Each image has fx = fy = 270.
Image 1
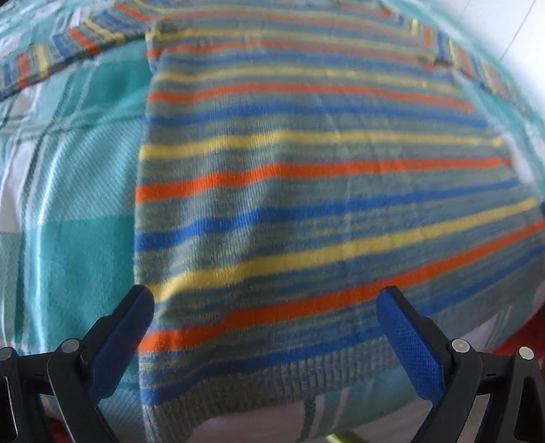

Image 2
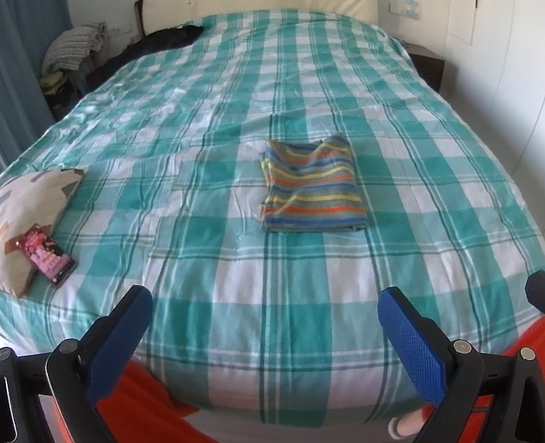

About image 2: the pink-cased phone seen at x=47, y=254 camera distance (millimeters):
410
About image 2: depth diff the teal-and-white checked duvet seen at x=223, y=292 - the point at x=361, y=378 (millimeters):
83
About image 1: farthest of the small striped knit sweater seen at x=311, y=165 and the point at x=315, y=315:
small striped knit sweater seen at x=311, y=165
